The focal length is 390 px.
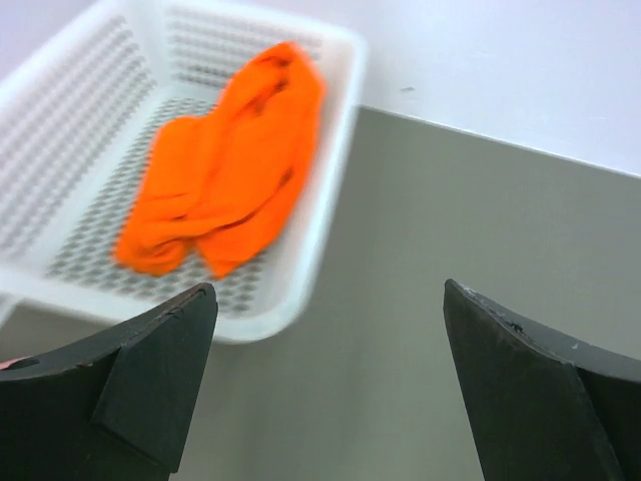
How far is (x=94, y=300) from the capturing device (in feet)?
0.70

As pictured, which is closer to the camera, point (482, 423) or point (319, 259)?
point (482, 423)

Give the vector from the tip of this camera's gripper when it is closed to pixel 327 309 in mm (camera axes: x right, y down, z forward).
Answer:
(0, 40, 194)

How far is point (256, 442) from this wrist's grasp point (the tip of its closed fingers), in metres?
0.19

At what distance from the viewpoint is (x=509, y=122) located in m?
0.48

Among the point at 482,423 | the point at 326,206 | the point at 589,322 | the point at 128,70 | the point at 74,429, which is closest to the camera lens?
the point at 74,429

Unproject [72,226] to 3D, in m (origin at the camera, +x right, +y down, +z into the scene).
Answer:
(-0.226, -0.013, 0.347)

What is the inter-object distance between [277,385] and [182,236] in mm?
140

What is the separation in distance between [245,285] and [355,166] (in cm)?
19.1

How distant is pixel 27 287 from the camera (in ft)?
0.70

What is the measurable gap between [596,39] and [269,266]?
39.4 centimetres

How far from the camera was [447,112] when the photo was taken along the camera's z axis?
0.49m

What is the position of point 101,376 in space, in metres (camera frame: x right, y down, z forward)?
(-0.044, 0.027, 0.076)

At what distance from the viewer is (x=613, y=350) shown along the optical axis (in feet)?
1.17

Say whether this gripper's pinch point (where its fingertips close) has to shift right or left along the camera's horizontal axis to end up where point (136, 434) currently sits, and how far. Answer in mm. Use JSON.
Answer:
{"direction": "left", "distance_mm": 45}

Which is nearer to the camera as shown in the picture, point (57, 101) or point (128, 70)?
point (57, 101)

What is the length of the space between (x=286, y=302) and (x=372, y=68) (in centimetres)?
34.9

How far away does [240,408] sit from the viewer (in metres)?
0.29

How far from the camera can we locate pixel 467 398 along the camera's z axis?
12.3 centimetres

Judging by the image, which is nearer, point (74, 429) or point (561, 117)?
point (74, 429)

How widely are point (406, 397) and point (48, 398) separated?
0.29 metres

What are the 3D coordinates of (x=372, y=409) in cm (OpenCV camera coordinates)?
(3.6, 13.0, 30.1)

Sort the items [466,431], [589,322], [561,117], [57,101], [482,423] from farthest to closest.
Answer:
[561,117] → [589,322] → [57,101] → [466,431] → [482,423]

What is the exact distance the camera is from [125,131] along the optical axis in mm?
410

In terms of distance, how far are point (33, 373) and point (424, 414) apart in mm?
293

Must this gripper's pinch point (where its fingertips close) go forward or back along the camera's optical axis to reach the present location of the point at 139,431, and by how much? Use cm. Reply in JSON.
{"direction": "back", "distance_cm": 5.8}

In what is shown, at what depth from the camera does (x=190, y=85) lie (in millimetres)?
464
